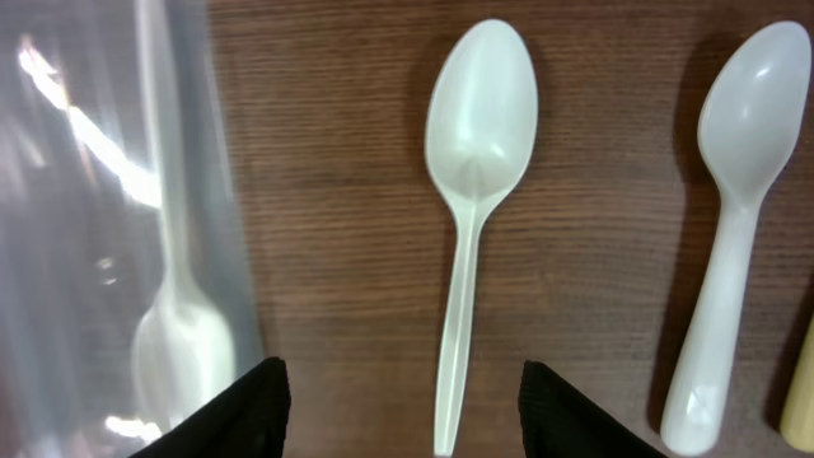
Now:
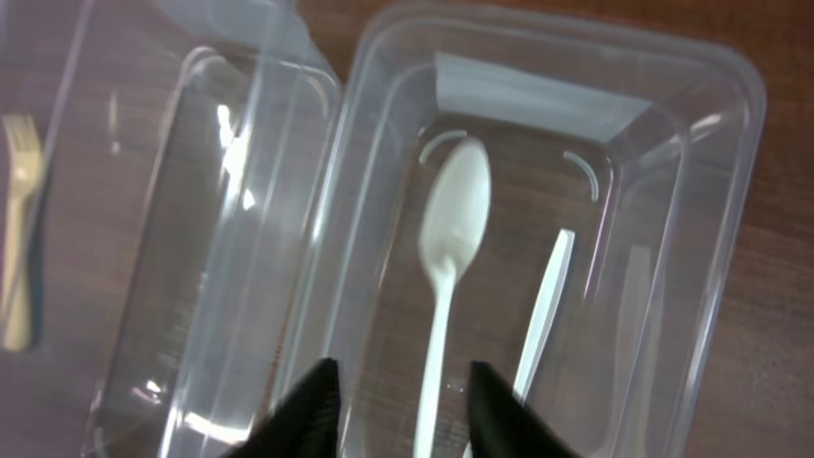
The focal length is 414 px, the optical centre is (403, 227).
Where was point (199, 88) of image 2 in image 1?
out of view
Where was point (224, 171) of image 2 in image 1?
out of view
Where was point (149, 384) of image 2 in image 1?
out of view
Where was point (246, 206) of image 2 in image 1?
out of view
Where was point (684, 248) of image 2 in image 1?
out of view
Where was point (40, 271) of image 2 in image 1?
out of view
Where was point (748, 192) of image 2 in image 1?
out of view
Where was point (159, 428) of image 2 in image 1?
out of view
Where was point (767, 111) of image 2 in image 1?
out of view
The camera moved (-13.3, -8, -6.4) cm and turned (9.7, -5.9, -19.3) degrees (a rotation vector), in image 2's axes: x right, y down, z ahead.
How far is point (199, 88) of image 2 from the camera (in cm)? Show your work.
In image 1: out of view, so can't triangulate
Depth by eye ≈ 26.4 cm
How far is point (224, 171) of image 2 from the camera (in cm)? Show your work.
In image 1: out of view, so can't triangulate
Depth by eye ≈ 25.9 cm
